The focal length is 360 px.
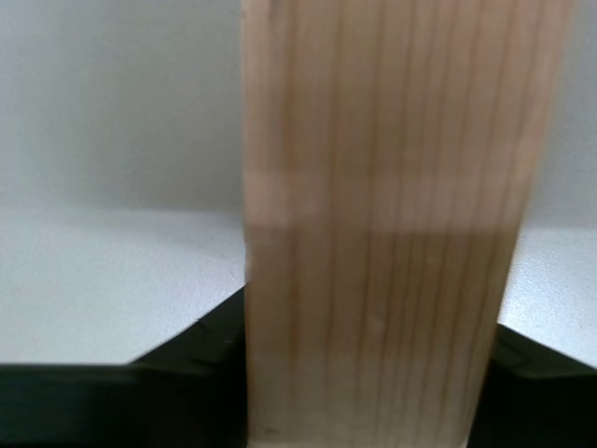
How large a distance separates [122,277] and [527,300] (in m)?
0.142

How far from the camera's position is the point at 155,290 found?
0.431ft

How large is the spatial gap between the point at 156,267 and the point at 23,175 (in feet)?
0.163

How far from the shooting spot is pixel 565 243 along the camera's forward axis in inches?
4.54

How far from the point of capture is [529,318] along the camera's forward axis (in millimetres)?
127

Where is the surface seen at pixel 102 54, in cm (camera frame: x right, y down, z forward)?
(-5.7, -4.7, 10.1)

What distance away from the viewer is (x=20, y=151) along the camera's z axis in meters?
0.111

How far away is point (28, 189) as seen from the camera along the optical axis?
0.379ft

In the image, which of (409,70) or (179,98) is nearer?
(409,70)

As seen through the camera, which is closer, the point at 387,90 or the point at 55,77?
the point at 387,90

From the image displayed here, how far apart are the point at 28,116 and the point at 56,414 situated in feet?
0.344

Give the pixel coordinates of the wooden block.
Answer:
[392, 225]

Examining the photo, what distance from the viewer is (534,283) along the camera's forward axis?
0.398 ft

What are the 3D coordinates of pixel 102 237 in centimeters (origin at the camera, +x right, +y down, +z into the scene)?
(-6.9, 0.4, 12.3)

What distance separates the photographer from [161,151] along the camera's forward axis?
111 mm

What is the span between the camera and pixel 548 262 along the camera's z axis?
118 mm

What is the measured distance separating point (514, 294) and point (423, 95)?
9.9 centimetres
